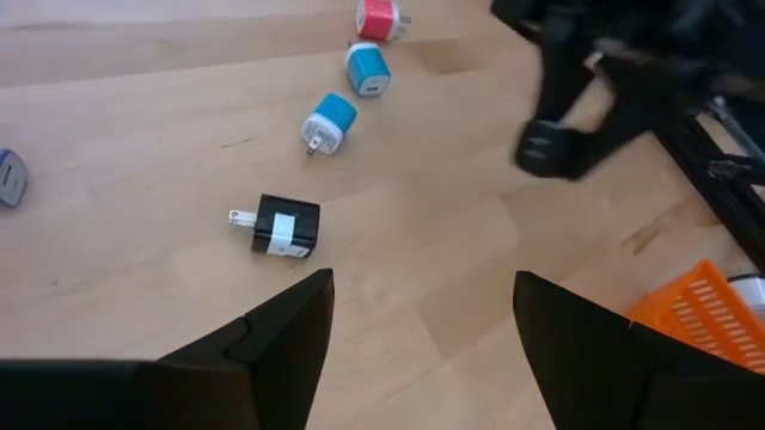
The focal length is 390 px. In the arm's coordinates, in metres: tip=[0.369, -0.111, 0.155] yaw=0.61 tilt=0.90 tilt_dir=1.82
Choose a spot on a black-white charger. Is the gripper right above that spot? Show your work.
Black-white charger: at (277, 227)
Going straight down, the gripper lands at: (296, 357)
Error right in the image ≈ -0.026 m
Error up in the image ≈ 0.072 m
Image right, in the arm's axes = (cos(yaw), sin(yaw)) = (cos(0.61), sin(0.61)) = (0.820, 0.573)
Image up, in the arm's axes = (-sin(yaw), cos(yaw)) = (-0.573, 0.820)
Move = error right · image right + error up · image up = -0.026 · (0.820, 0.573) + 0.072 · (-0.573, 0.820) = (-0.063, 0.044) m
Goal = tip + move = (0.369, -0.111) + (-0.063, 0.044) = (0.306, -0.067) m
Length of the move = √((-0.063)² + 0.044²) = 0.077 m
Lined up (within 0.02 m)? 0.077 ≥ 0.02, so no
